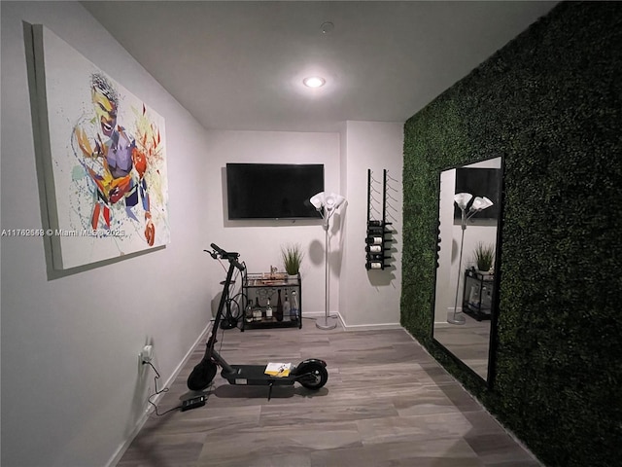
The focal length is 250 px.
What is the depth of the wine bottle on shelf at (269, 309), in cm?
318.9
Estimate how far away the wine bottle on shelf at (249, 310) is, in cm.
320.1
